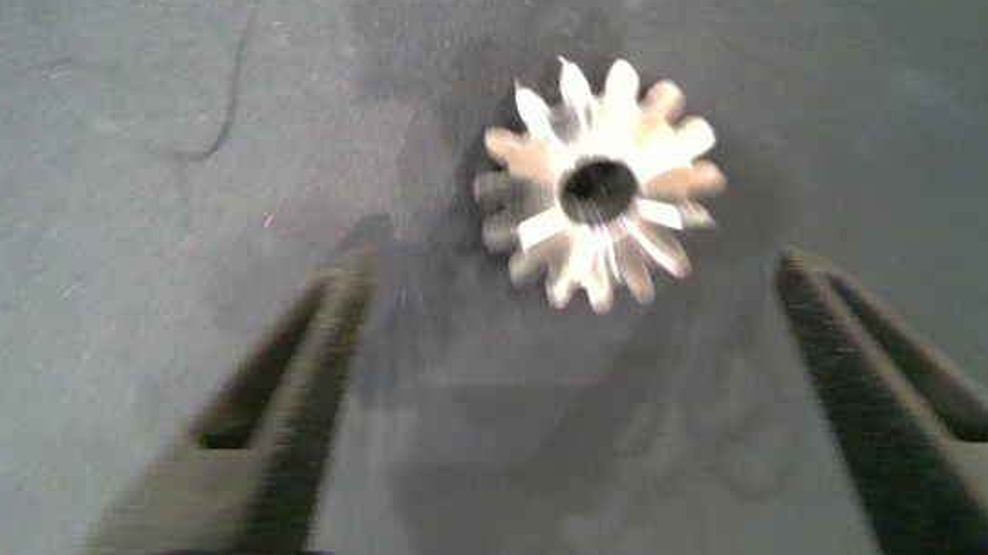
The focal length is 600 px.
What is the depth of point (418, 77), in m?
0.14
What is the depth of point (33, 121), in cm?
14.0
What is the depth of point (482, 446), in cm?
17.9
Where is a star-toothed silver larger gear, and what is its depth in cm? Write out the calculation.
Pixel: (601, 182)
Edge pixels: (485, 135), (686, 228)
Size in pixels = sqrt((686 - 485)^2 + (228 - 135)^2) = 221 px
True size: about 4.4 cm
Depth = focal length * true size / size in pixels = 600 * 4.4 / 221 = 11.9 cm
